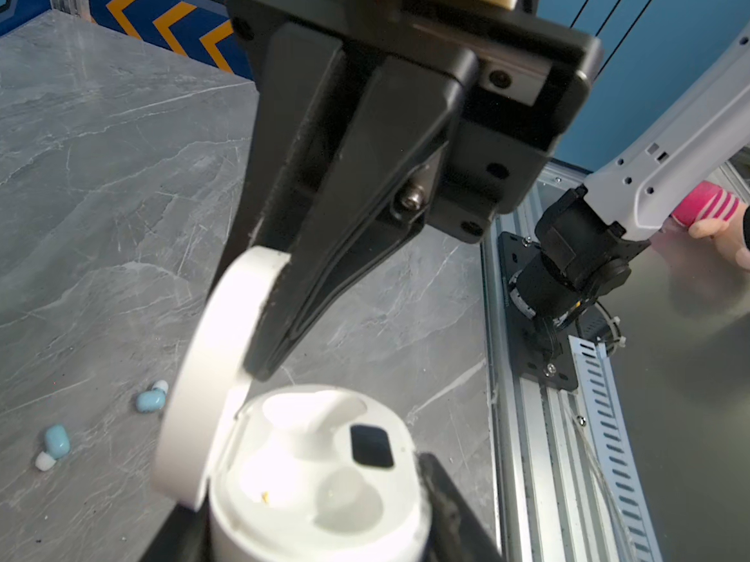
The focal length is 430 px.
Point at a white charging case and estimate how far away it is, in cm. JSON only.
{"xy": [346, 559], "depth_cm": 6.6}
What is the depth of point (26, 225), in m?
0.423
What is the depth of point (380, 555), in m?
0.068
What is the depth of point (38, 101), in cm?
53.8
